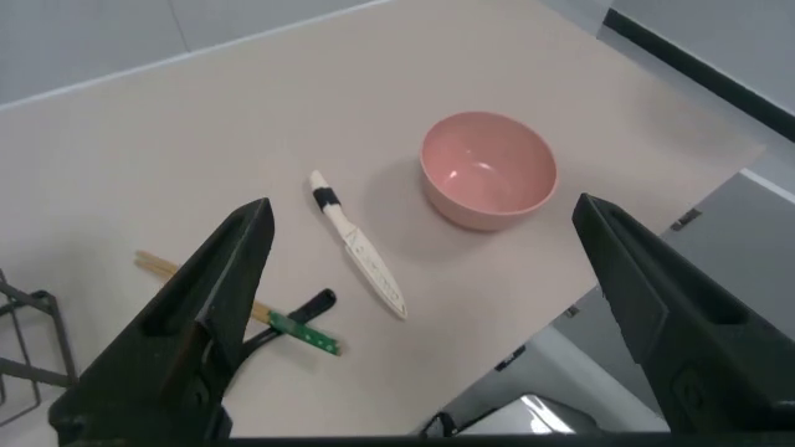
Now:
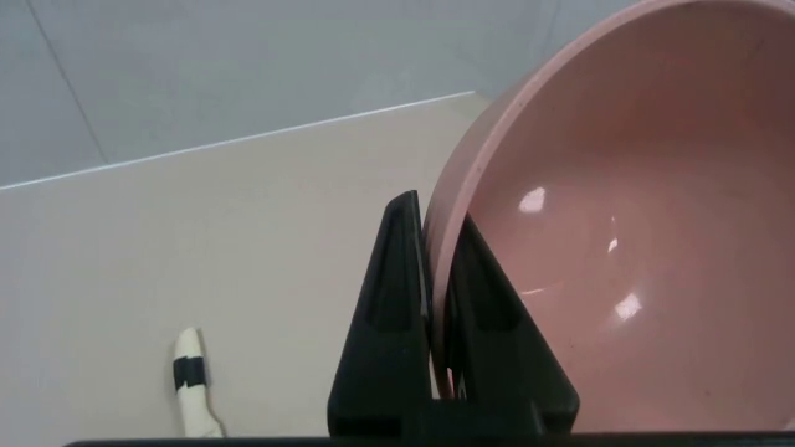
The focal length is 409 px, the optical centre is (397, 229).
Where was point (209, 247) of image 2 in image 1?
[302, 114]
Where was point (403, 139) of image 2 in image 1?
[434, 12]
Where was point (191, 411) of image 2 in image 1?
[338, 219]
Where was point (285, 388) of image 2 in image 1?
[393, 204]
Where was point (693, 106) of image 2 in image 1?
out of view
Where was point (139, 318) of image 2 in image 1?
[272, 167]
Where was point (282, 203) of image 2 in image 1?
[347, 75]
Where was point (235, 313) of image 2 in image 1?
[341, 159]
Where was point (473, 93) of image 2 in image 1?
out of view
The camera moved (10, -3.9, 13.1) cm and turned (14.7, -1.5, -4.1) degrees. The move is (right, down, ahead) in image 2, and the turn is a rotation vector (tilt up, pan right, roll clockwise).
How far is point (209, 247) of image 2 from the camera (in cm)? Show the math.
Match in image 1: (302, 114)
Lens distortion: small
Without the rotation = (302, 114) rotated by (-14.7, 1.5, 4.1) degrees = (321, 216)
Parallax in x = 321 − 209 = 112 px
Pixels from centre = 321 − 397 = -76 px
Depth = (focal length × move right − pixels from centre × move ahead) / parallax = (409 × 10 − (-76) × 13.1) / 112 = (4090 − (-995.6)) / 112 = 5085.6 / 112 = 45.4 cm
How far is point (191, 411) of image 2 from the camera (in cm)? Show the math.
Match in image 1: (338, 219)
Lens distortion: small
Without the rotation = (338, 219) rotated by (-14.7, 1.5, 4.1) degrees = (345, 321)
Parallax in x = 345 − 191 = 154 px
Pixels from centre = 345 − 397 = -52 px
Depth = (focal length × move right − pixels from centre × move ahead) / parallax = (409 × 10 − (-52) × 13.1) / 154 = (4090 − (-681.2)) / 154 = 4771.2 / 154 = 31.0 cm
